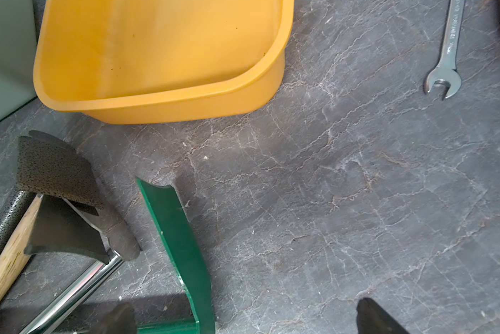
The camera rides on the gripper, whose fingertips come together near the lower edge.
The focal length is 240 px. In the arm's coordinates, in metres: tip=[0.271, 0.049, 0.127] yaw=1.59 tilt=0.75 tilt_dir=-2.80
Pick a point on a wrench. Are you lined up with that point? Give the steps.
Wrench: pixel (443, 75)
Going straight down, the gripper lands at: (283, 282)
Offset right in the image ≈ 0.137 m
Offset up in the image ≈ 0.155 m
Image right, in the arm's axes = (cos(yaw), sin(yaw)) = (cos(1.59), sin(1.59)) = (-0.019, 1.000)
Image up, in the arm's axes = (-sin(yaw), cos(yaw)) = (-1.000, -0.019)
Move = offset right × image right + offset up × image up = 0.137 × (-0.019, 1.000) + 0.155 × (-1.000, -0.019) = (-0.158, 0.134) m
Target = tip + move = (0.271, 0.049) + (-0.158, 0.134) = (0.113, 0.183) m
Distance to move = √((-0.158)² + 0.134²) = 0.207 m
Lined up (within 0.02 m)? 0.207 ≥ 0.02, so no
